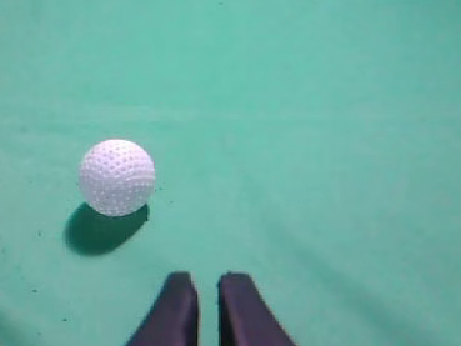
- teleop check: sideways distance from claw to the ball at (x=116, y=175)?
- 3.9 centimetres left.
- Report the distance the ball at (x=116, y=175) lies ahead of the fingertips along the gripper's heading.
- 17.2 centimetres.
